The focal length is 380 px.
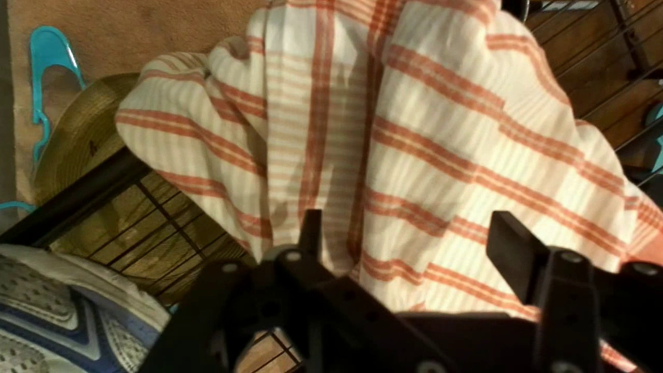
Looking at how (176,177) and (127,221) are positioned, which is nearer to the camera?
(176,177)

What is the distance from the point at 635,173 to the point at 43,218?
72.3 centimetres

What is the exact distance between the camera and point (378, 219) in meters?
0.176

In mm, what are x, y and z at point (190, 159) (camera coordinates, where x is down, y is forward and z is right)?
(-14, 185, -70)

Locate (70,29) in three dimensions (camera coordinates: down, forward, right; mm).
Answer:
(-187, 446, -310)

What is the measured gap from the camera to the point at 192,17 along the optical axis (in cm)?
46.0

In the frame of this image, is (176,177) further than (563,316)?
Yes

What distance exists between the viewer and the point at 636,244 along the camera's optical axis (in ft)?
0.751

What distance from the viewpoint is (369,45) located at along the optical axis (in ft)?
0.562

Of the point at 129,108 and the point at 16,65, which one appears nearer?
the point at 129,108

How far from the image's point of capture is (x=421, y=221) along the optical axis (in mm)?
179

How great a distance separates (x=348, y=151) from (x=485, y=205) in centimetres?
7.5

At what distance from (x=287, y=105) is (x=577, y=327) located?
13.4cm

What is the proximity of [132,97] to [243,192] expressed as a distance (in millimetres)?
80

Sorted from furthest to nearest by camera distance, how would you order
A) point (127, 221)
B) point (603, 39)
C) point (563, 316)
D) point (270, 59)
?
point (603, 39)
point (127, 221)
point (270, 59)
point (563, 316)

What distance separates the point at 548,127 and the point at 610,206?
0.052 metres

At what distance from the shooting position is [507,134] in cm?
18.7

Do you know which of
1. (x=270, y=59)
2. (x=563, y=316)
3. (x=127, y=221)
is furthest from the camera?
(x=127, y=221)

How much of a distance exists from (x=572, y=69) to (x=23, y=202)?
2.570ft

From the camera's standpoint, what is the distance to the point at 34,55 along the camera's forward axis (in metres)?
0.443

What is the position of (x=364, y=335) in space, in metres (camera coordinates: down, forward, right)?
(0.031, 0.080, 0.006)

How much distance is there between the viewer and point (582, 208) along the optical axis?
196mm

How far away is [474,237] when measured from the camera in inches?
7.69
